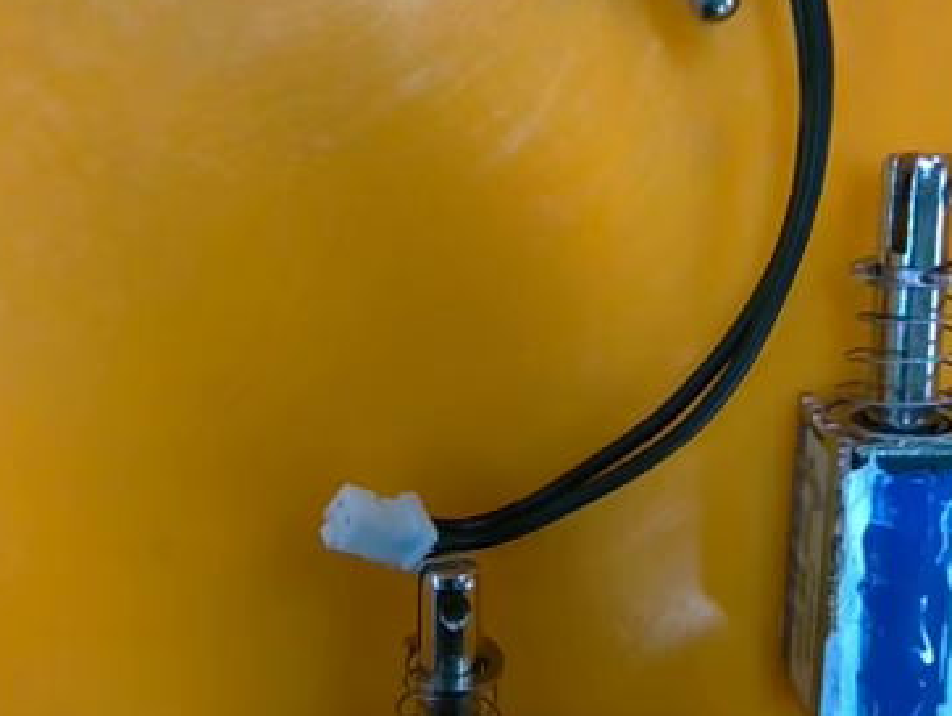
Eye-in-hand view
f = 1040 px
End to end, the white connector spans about 0.4 inches.
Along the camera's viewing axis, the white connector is 3.8 inches out.
